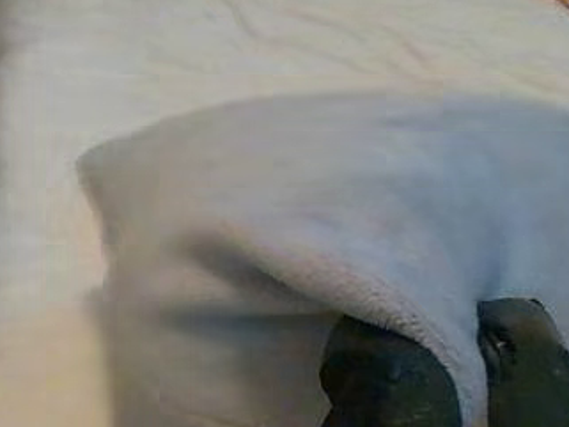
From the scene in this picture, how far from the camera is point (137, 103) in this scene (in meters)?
0.652

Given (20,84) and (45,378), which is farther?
(20,84)

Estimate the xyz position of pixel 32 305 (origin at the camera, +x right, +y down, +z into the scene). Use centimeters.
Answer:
(-13.7, 5.2, 41.9)

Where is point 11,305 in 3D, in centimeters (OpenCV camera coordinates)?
(-14.9, 5.2, 41.9)

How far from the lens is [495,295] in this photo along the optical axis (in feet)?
0.326

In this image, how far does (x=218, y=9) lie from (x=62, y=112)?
301 mm

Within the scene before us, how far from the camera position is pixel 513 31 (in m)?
0.862

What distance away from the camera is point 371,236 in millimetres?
89

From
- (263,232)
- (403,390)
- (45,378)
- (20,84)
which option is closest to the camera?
(403,390)

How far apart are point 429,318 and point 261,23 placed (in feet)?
2.606

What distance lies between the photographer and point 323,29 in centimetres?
83.1

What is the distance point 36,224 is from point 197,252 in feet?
1.304

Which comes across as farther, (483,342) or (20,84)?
(20,84)

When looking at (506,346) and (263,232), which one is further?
(263,232)

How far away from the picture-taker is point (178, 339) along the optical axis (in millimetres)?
125

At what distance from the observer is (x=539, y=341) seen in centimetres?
7.5

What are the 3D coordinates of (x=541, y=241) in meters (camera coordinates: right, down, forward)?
(0.046, 0.005, 0.124)

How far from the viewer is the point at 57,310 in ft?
1.359

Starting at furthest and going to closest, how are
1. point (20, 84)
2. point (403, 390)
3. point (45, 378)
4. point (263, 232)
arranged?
1. point (20, 84)
2. point (45, 378)
3. point (263, 232)
4. point (403, 390)

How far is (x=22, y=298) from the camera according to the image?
42.5 cm

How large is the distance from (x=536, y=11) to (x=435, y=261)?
36.43 inches

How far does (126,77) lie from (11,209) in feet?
0.767
